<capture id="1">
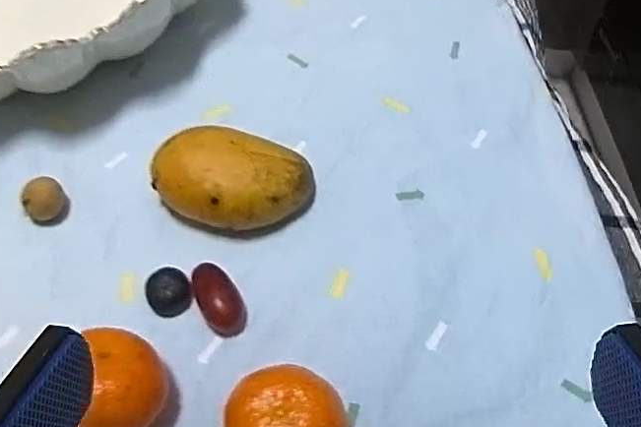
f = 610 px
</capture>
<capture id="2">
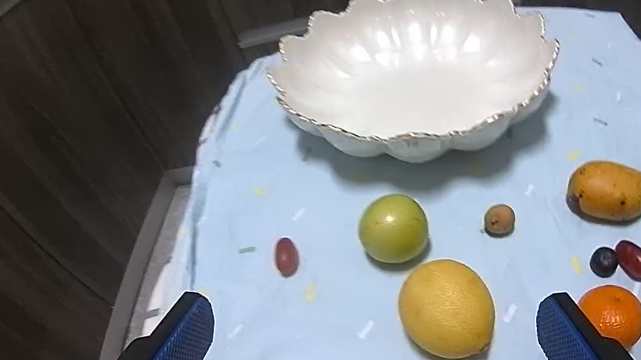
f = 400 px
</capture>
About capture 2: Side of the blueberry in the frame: right.
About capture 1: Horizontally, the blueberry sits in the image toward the left.
